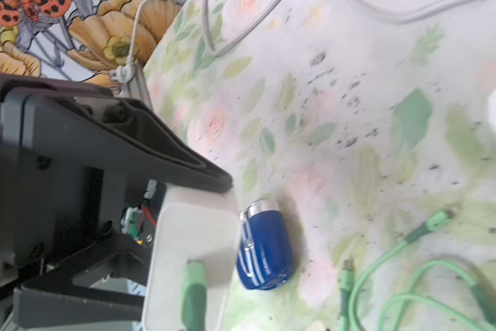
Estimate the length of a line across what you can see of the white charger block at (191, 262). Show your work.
Physical span ≈ 3.2 cm
Opposite edges: (151, 256), (234, 269)
Span in the image = √((234 − 151)² + (269 − 256)²) = 84 px
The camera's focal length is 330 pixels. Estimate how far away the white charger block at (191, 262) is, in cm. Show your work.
Distance = focal length × physical span / span in the image = 330 × 3.2 / 84 = 12.6 cm
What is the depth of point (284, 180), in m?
0.327
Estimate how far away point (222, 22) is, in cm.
49.9
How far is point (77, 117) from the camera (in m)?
0.128
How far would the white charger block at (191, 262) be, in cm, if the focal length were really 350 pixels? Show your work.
Distance = focal length × physical span / span in the image = 350 × 3.2 / 84 = 13.3 cm
